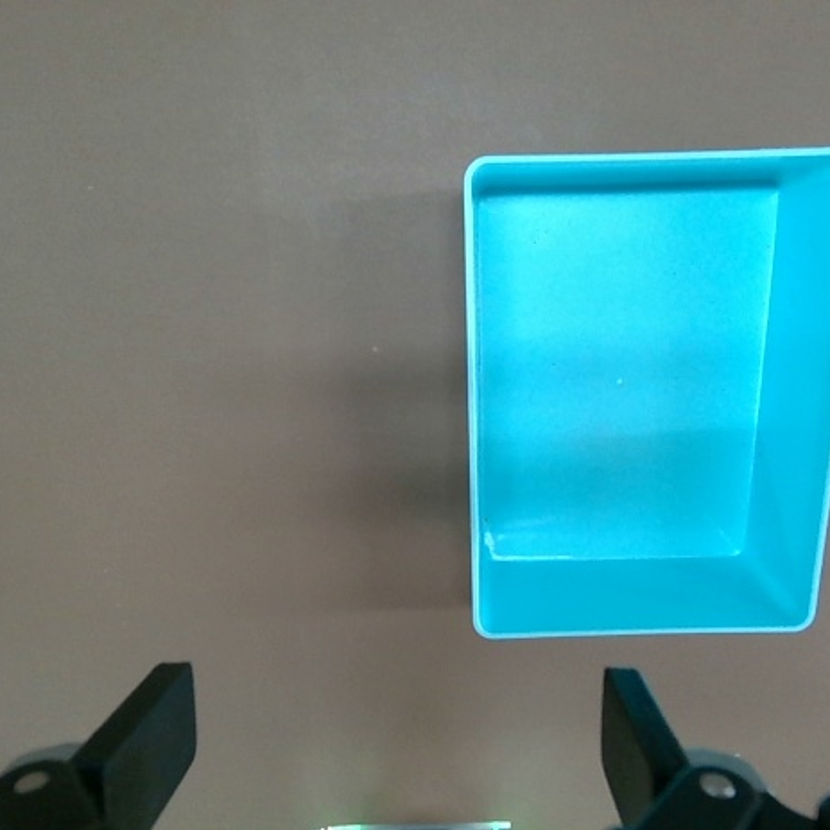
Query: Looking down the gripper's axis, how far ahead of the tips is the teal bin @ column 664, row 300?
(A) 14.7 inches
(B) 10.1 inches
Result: (A) 14.7 inches
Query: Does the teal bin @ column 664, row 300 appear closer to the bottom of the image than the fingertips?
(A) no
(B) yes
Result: (A) no
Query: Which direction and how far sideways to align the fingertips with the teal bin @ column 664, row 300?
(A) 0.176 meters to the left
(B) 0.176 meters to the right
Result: (B) 0.176 meters to the right
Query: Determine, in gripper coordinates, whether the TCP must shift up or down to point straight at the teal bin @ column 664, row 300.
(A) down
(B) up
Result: (B) up
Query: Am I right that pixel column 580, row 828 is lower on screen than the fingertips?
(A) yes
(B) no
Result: (A) yes
